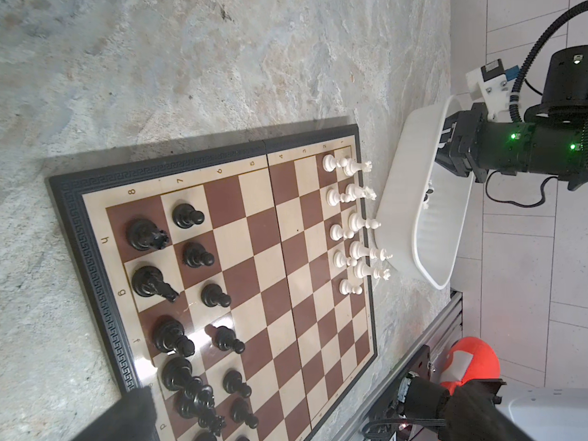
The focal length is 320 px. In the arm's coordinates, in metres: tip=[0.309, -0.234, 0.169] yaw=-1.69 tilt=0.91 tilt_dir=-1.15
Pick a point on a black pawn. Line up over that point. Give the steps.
Black pawn: at (196, 256)
Where the gripper would land: (120, 307)
Gap right in the picture ≈ 0.043 m
Gap up in the picture ≈ 0.025 m
Picture right, in the arm's axes = (cos(yaw), sin(yaw)) = (cos(-1.69), sin(-1.69)) = (-0.119, -0.993)
Picture up, in the arm's axes = (-sin(yaw), cos(yaw)) = (0.993, -0.119)
Move = gap right × picture right + gap up × picture up = 0.043 × (-0.119, -0.993) + 0.025 × (0.993, -0.119) = (0.020, -0.046) m
Goal = tip + move = (0.309, -0.234) + (0.020, -0.046) = (0.329, -0.280) m
Distance to move = √(0.020² + (-0.046)²) = 0.050 m
Lined up already (within 0.02 m)? 0.050 ≥ 0.02, so no
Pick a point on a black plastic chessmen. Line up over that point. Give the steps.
Black plastic chessmen: at (149, 285)
Where the gripper would land: (120, 307)
Gap right in the picture ≈ 0.011 m
Gap up in the picture ≈ 0.012 m
Picture right, in the arm's axes = (cos(yaw), sin(yaw)) = (cos(-1.69), sin(-1.69)) = (-0.119, -0.993)
Picture up, in the arm's axes = (-sin(yaw), cos(yaw)) = (0.993, -0.119)
Move = gap right × picture right + gap up × picture up = 0.011 × (-0.119, -0.993) + 0.012 × (0.993, -0.119) = (0.011, -0.012) m
Goal = tip + move = (0.309, -0.234) + (0.011, -0.012) = (0.320, -0.246) m
Distance to move = √(0.011² + (-0.012)²) = 0.016 m
Lined up already (within 0.02 m)? 0.016 < 0.02, so yes
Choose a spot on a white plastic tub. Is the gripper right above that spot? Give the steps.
White plastic tub: at (412, 242)
Where the gripper would land: (120, 307)
Gap right in the picture ≈ 0.301 m
Gap up in the picture ≈ 0.015 m
Picture right, in the arm's axes = (cos(yaw), sin(yaw)) = (cos(-1.69), sin(-1.69)) = (-0.119, -0.993)
Picture up, in the arm's axes = (-sin(yaw), cos(yaw)) = (0.993, -0.119)
Move = gap right × picture right + gap up × picture up = 0.301 × (-0.119, -0.993) + 0.015 × (0.993, -0.119) = (-0.021, -0.301) m
Goal = tip + move = (0.309, -0.234) + (-0.021, -0.301) = (0.288, -0.535) m
Distance to move = √((-0.021)² + (-0.301)²) = 0.302 m
Lined up (within 0.02 m)? 0.302 ≥ 0.02, so no
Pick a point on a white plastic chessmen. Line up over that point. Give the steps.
White plastic chessmen: at (337, 232)
Where the gripper would land: (120, 307)
Gap right in the picture ≈ 0.204 m
Gap up in the picture ≈ 0.029 m
Picture right, in the arm's axes = (cos(yaw), sin(yaw)) = (cos(-1.69), sin(-1.69)) = (-0.119, -0.993)
Picture up, in the arm's axes = (-sin(yaw), cos(yaw)) = (0.993, -0.119)
Move = gap right × picture right + gap up × picture up = 0.204 × (-0.119, -0.993) + 0.029 × (0.993, -0.119) = (0.005, -0.206) m
Goal = tip + move = (0.309, -0.234) + (0.005, -0.206) = (0.314, -0.440) m
Distance to move = √(0.005² + (-0.206)²) = 0.206 m
Lined up already (within 0.02 m)? 0.206 ≥ 0.02, so no
